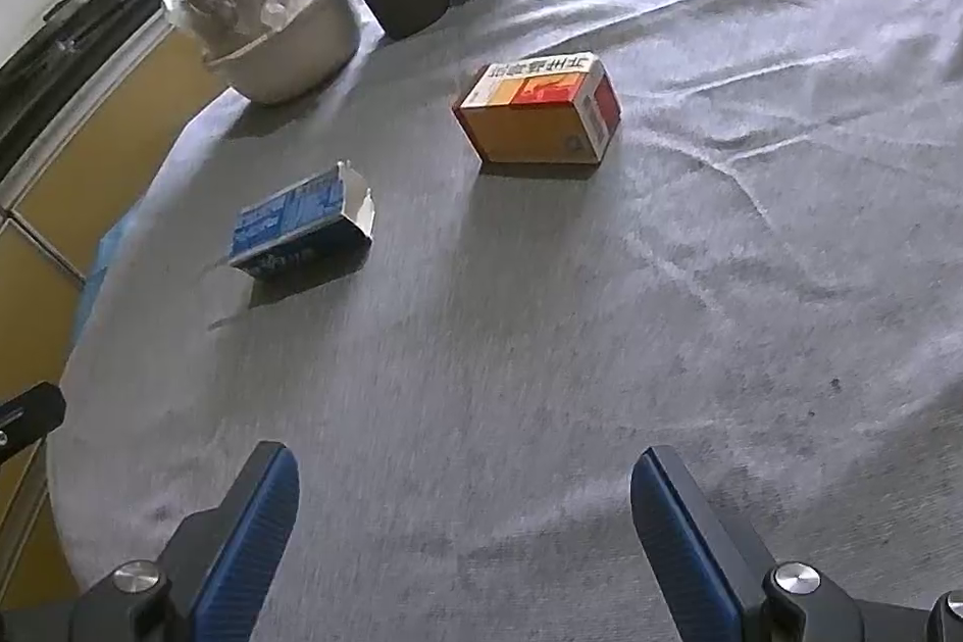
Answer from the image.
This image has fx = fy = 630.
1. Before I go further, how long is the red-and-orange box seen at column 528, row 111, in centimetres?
It measures roughly 9.8cm.
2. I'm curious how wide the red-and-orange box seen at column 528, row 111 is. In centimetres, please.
It's about 6.3cm across.
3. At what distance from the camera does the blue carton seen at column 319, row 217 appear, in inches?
14.7in.
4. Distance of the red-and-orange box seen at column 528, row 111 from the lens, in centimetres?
Its depth is about 33.9cm.
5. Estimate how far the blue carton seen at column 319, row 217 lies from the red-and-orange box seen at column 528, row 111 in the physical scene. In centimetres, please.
roughly 13.9cm
